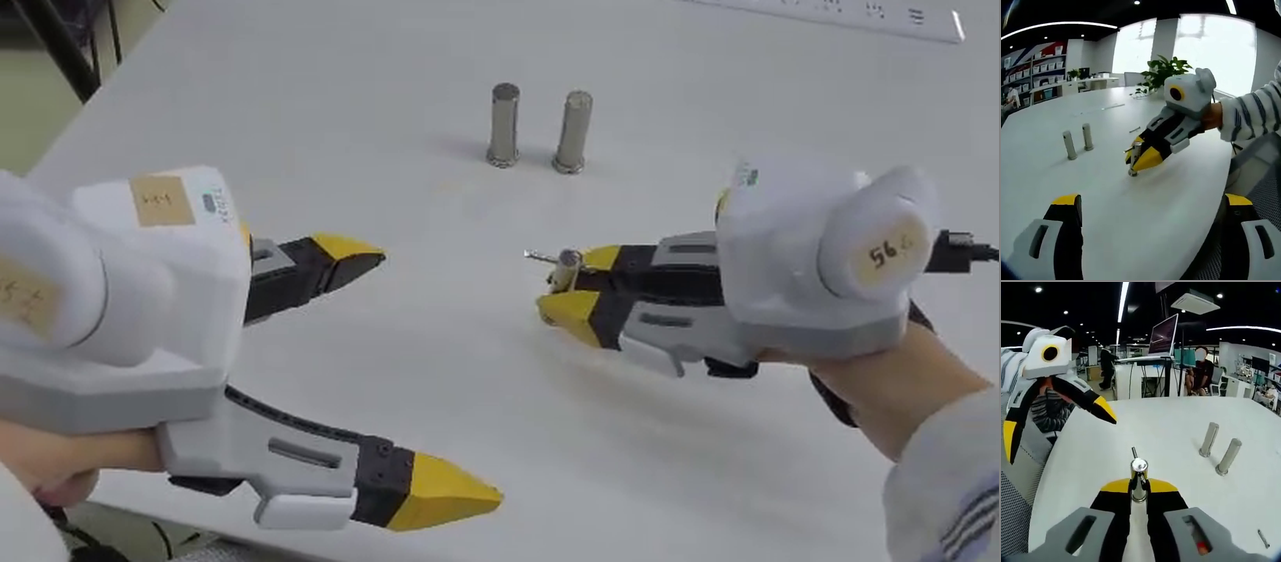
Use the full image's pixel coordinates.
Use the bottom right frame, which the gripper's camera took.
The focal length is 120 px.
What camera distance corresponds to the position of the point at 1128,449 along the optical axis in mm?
229

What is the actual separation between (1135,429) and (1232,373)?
551.7cm

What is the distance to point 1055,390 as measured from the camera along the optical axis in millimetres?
177

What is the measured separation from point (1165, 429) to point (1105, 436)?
139 millimetres

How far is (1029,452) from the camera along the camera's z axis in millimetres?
163

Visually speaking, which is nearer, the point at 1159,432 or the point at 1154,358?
the point at 1159,432

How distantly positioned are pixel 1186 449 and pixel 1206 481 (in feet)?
0.272

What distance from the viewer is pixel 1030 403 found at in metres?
0.120

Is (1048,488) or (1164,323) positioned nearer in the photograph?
(1048,488)

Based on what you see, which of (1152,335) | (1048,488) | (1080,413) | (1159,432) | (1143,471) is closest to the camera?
(1143,471)

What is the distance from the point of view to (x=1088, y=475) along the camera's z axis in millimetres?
170

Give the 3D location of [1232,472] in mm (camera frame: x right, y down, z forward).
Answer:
(167, 89, 165)

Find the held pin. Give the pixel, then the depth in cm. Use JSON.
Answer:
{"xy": [1139, 476], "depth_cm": 9.2}

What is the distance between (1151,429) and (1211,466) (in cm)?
16.0

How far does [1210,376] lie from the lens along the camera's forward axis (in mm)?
1860

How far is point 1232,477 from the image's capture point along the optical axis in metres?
0.156

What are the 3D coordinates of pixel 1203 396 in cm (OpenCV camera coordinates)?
(32.0, -12.9, 56.6)

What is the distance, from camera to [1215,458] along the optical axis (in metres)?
0.202

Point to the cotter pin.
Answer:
(1134, 452)
